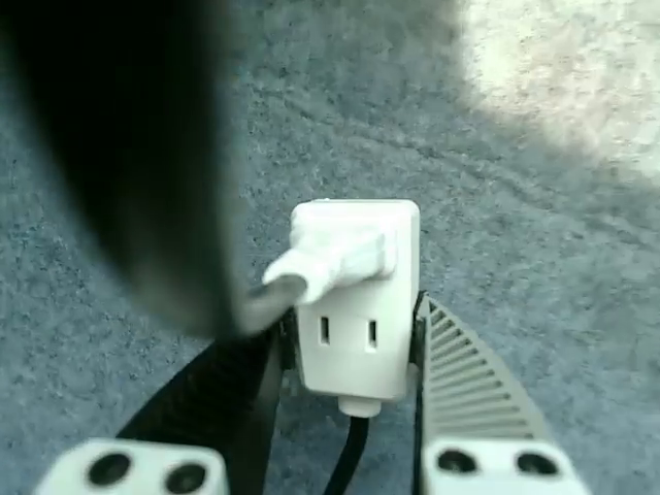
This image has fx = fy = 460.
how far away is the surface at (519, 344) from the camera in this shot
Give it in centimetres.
Roughly 15.5 centimetres from the viewpoint.
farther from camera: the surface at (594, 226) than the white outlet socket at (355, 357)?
Yes.
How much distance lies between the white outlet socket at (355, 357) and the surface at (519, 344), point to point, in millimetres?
66 millimetres or so.
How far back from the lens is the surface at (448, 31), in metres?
The surface at (448, 31) sits about 0.151 metres away.
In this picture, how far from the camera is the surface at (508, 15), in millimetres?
I'd say 147 millimetres.
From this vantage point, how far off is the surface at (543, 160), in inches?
Its depth is about 5.8 inches.
